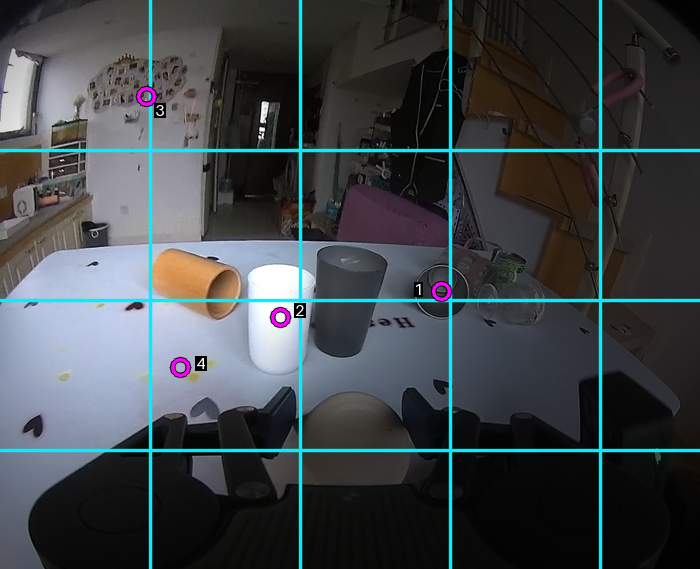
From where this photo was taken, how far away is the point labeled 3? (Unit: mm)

1706

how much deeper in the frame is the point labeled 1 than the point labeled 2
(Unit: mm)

182

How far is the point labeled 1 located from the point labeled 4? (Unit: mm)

355

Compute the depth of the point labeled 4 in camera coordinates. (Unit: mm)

301

